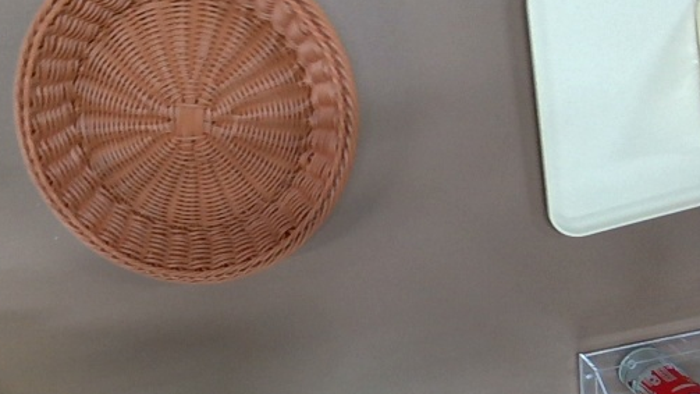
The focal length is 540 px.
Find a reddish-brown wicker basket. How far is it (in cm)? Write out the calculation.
Location: (187, 112)
Endpoints: (17, 109), (356, 109)
Apparent span = 356 - 17 = 339 px
True span ~ 28.6 cm
Depth = focal length * true span / apparent span = 540 * 28.6 / 339 = 45.6 cm
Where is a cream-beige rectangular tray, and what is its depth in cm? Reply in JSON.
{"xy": [622, 119], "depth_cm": 51.1}
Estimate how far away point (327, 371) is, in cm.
62.1
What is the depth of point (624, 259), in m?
0.568
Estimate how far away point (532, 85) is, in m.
0.501
